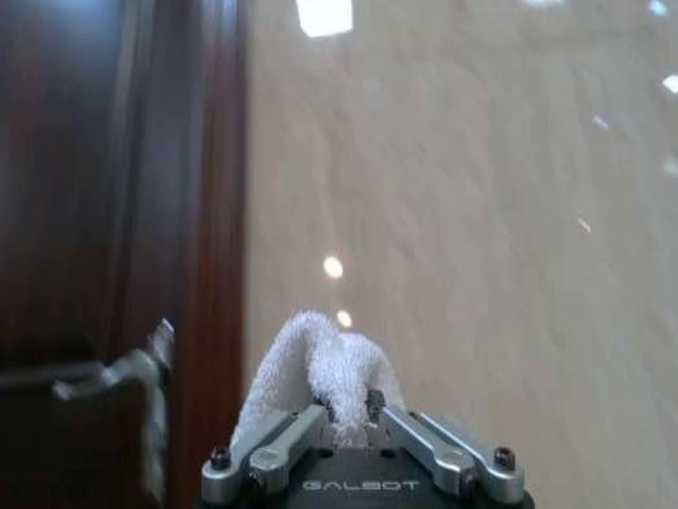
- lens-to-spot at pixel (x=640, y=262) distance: 14.7 inches
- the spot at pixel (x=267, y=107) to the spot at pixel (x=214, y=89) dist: 2.3 inches
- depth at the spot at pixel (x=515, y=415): 13.7 inches
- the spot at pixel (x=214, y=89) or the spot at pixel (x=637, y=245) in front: the spot at pixel (x=637, y=245)
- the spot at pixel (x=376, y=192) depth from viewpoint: 16.4 inches
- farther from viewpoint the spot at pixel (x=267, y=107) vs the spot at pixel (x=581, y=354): the spot at pixel (x=267, y=107)
